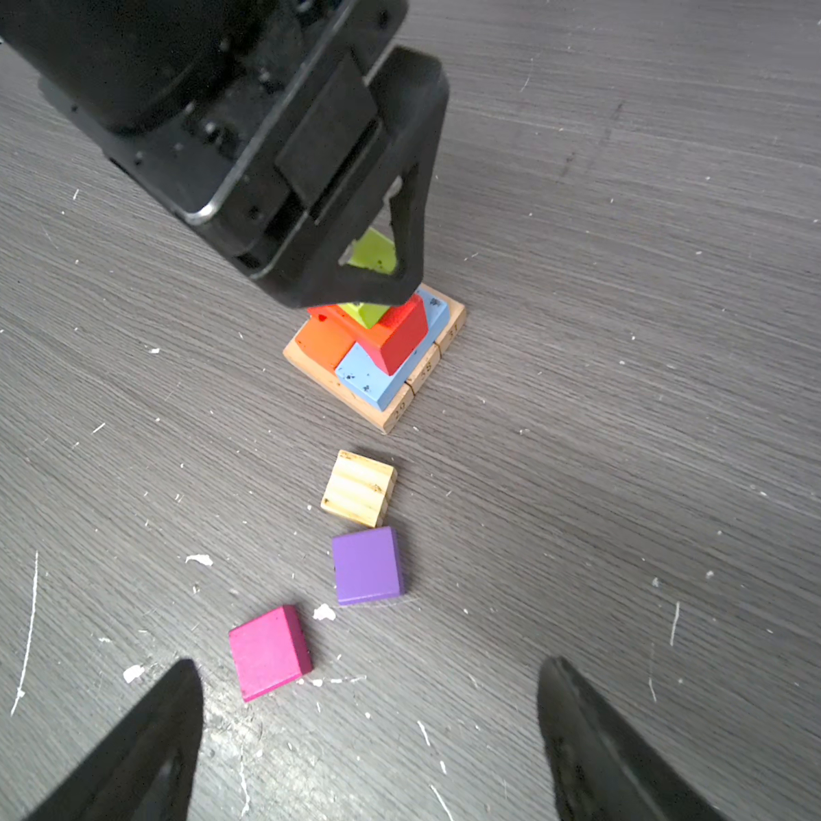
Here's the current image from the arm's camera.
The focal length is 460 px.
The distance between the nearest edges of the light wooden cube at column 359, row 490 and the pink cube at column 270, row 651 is 45 mm.
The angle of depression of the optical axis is 67°.
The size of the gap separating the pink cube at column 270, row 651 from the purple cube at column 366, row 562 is 24 mm.
